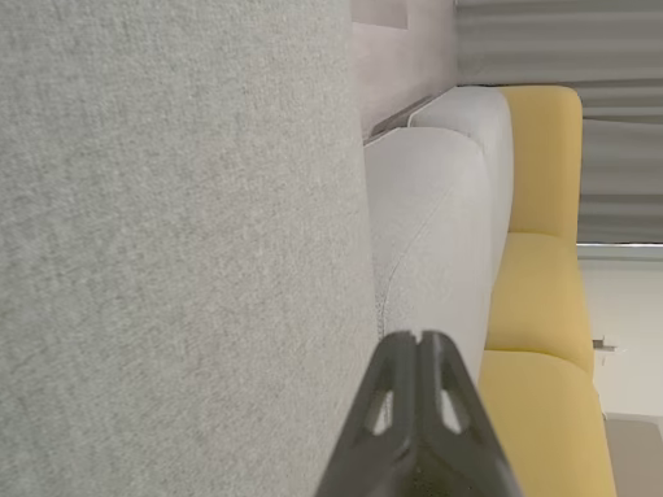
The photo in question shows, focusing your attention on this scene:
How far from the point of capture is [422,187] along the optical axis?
3.295 ft

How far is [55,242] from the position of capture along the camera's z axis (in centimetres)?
15.0

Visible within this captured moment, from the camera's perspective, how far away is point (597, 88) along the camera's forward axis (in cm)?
336.5

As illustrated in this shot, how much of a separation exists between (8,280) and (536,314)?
1913 mm

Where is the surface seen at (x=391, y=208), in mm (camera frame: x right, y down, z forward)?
(82, -54, 872)

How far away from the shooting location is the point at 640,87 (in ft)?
10.799

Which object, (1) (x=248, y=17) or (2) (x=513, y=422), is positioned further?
(2) (x=513, y=422)

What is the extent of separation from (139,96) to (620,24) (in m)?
3.627

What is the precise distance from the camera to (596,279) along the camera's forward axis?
304.8 cm

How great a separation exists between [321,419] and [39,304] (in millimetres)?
175

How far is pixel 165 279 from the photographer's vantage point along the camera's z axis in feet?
0.610

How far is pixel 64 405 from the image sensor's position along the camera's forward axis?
0.152m

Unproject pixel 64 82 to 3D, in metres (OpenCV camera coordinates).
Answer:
(-0.059, -0.037, 0.153)

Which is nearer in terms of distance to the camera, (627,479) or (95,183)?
(95,183)

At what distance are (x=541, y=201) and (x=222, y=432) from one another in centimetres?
273.5

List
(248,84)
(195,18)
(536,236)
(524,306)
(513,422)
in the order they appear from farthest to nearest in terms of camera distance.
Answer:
1. (536,236)
2. (524,306)
3. (513,422)
4. (248,84)
5. (195,18)

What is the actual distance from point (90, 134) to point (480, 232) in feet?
3.809

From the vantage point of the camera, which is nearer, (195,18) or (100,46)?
(100,46)

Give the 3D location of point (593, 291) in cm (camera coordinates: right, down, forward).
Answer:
(125.2, 20.1, 291.6)

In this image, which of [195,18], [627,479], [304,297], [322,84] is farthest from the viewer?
[627,479]

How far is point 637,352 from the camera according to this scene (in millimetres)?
2281

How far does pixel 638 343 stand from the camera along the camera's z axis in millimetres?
2365

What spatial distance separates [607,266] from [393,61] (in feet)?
6.047
